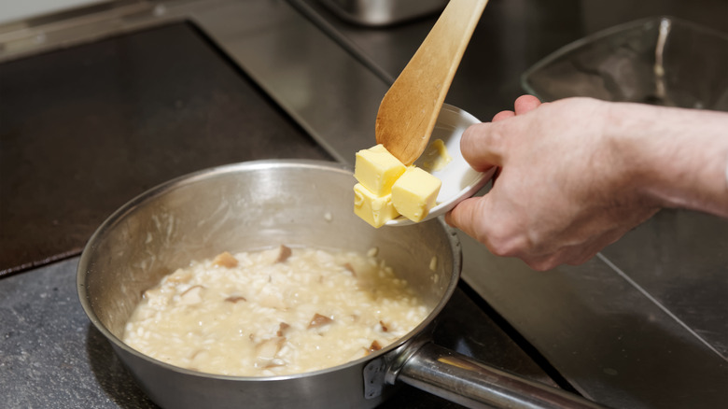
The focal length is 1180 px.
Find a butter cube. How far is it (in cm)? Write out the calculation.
Pixel: (415, 193)
Opposite edges: (405, 217), (425, 171)
Size in the image = sqrt((425 - 405)^2 + (217 - 171)^2) = 50 px
Actual size: about 2.7 cm
Distance from the camera = focal length * actual size / size in the image = 1180 * 2.7 / 50 = 63.7 cm
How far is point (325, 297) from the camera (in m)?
0.780
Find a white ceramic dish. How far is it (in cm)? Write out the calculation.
Pixel: (455, 169)
Opposite edges: (441, 215), (463, 110)
Size in the image = sqrt((463 - 441)^2 + (215 - 110)^2) = 107 px
Actual size: about 6.3 cm
Distance from the camera = focal length * actual size / size in the image = 1180 * 6.3 / 107 = 69.5 cm
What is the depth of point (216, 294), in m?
0.782
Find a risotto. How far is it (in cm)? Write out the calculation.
Pixel: (274, 313)
Opposite edges: (126, 324), (420, 302)
Size in the image = sqrt((420 - 126)^2 + (324 - 302)^2) = 295 px
Actual size: about 19.1 cm
Distance from the camera = focal length * actual size / size in the image = 1180 * 19.1 / 295 = 76.4 cm
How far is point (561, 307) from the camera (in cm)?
76.4
